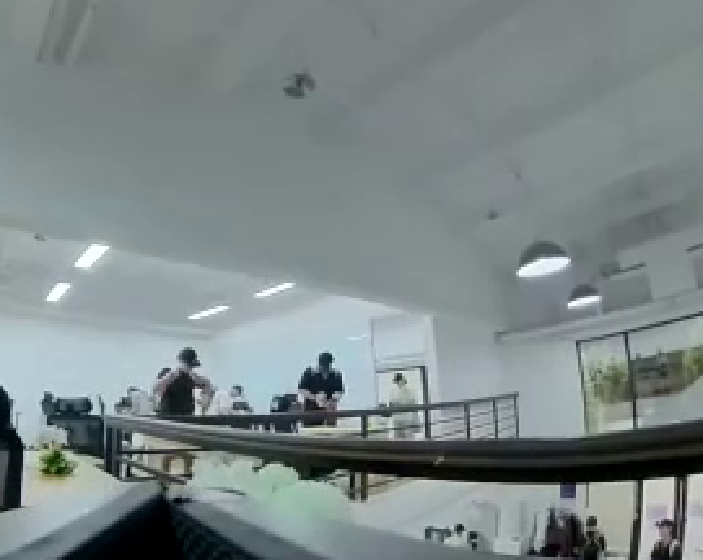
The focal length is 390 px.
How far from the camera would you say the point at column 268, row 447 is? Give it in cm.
approximately 114.4 cm
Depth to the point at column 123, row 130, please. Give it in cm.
approximately 238.5 cm
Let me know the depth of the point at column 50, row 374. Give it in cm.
approximately 469.7 cm
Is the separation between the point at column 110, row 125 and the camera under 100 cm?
no
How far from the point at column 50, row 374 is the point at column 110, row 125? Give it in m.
approximately 4.610 m
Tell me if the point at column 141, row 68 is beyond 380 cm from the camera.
no
